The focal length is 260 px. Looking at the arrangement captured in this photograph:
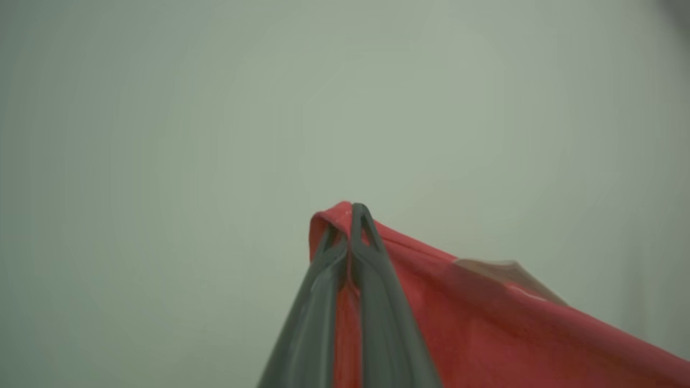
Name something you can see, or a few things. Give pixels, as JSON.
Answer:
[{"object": "garment", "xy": [485, 323]}]

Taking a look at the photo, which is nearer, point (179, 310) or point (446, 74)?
point (179, 310)

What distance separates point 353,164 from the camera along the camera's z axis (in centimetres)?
41.7

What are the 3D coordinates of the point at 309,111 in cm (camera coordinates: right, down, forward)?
(-5.3, -14.0, 38.7)

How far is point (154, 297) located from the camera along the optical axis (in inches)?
9.03

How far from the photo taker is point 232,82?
0.36 meters

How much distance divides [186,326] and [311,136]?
283 millimetres

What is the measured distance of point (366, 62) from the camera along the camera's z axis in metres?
0.42

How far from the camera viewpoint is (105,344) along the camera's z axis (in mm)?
206

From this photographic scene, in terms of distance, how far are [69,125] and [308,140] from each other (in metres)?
0.29

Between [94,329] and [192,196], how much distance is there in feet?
0.57

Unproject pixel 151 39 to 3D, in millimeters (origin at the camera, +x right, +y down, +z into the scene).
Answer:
(-253, -216, 325)

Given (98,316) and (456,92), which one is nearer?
(98,316)

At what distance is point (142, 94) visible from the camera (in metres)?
0.32

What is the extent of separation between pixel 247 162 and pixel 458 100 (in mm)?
395

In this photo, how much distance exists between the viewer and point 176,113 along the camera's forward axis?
33.3 cm

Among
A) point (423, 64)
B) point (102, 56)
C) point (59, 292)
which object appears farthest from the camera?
point (423, 64)

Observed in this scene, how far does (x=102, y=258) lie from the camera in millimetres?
234
